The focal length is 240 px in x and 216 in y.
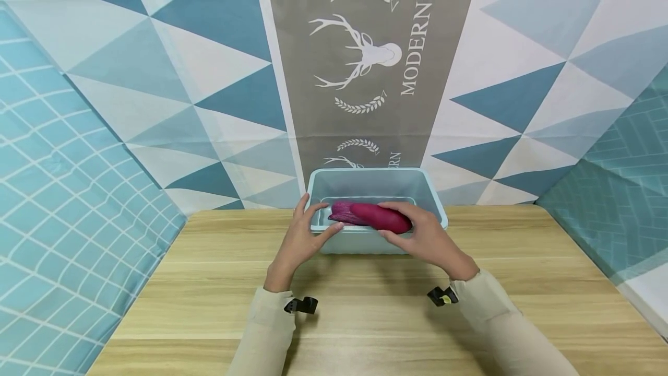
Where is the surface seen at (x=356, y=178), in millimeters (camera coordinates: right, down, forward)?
(45, -26, 635)

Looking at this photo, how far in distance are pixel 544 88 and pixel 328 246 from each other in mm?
549

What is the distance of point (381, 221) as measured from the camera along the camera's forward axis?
428 mm

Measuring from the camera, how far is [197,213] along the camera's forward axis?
708 millimetres

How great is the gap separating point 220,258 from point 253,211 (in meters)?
0.173

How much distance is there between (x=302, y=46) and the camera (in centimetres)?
40.9

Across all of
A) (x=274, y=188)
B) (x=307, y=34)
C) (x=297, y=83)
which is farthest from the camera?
(x=274, y=188)

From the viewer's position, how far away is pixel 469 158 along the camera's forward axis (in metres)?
0.575

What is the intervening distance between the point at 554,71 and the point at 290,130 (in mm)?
500

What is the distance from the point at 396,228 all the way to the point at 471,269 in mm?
127

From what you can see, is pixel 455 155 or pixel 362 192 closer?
pixel 455 155

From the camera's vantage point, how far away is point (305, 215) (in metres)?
0.469

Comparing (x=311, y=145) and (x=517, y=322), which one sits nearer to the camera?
(x=517, y=322)

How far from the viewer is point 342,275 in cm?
53.9

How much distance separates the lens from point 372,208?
439 millimetres

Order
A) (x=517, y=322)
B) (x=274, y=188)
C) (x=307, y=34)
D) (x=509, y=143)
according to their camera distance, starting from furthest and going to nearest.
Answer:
(x=274, y=188)
(x=509, y=143)
(x=307, y=34)
(x=517, y=322)

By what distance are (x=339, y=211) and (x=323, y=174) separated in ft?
0.364

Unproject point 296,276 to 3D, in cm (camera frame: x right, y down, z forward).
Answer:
(-9.7, 22.0, 54.1)

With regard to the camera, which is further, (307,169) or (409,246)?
(307,169)

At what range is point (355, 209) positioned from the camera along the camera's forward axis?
0.445 metres

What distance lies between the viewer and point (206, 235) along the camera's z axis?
2.073 ft

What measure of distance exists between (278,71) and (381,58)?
18.4cm

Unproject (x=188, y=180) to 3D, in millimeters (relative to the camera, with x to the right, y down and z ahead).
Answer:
(-384, -19, 615)
